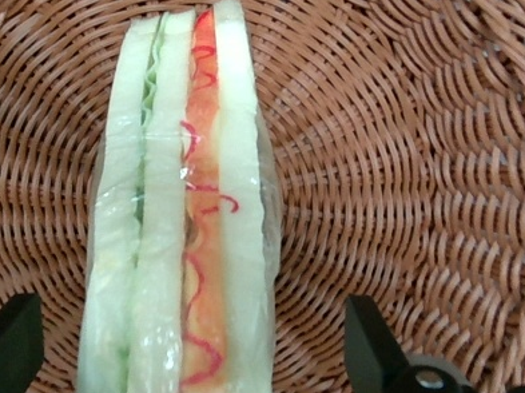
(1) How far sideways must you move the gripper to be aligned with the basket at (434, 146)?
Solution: Right 9.9 cm.
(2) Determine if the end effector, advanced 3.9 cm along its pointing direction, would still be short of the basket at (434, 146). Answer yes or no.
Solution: Yes.
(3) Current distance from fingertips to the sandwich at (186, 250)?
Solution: 3.4 cm.
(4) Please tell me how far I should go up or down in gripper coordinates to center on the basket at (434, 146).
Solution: Up 3.8 cm.
